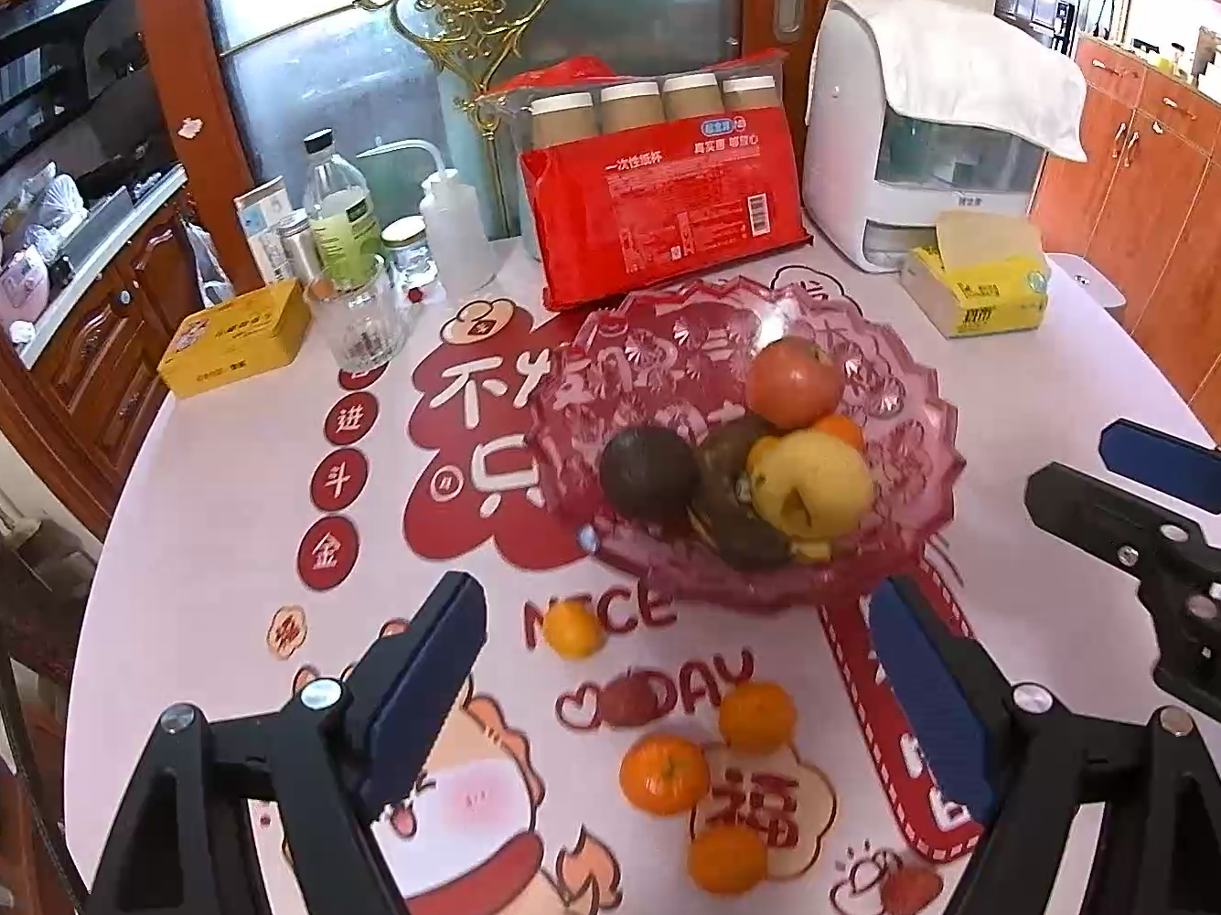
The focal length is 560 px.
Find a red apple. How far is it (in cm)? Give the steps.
Position in the image: (795, 382)
Opposite edges: (755, 358), (834, 412)
Span in the image = sqrt((834 - 755)^2 + (412 - 358)^2) = 96 px
True span: about 6.6 cm
Depth = focal length * true span / span in the image = 560 * 6.6 / 96 = 38.5 cm
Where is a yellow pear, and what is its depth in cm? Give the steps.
Position in the image: (810, 484)
Opposite edges: (762, 454), (862, 518)
Span in the image = sqrt((862 - 762)^2 + (518 - 454)^2) = 119 px
True span: about 6.7 cm
Depth = focal length * true span / span in the image = 560 * 6.7 / 119 = 31.5 cm
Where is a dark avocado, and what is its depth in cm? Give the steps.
Position in the image: (647, 473)
Opposite edges: (599, 459), (699, 489)
Span in the image = sqrt((699 - 599)^2 + (489 - 459)^2) = 104 px
True span: about 6.1 cm
Depth = focal length * true span / span in the image = 560 * 6.1 / 104 = 32.8 cm
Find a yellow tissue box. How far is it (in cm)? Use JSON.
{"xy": [980, 280], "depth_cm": 47.2}
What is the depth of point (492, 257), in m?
0.561
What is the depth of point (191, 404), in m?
0.450
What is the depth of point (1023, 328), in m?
0.503
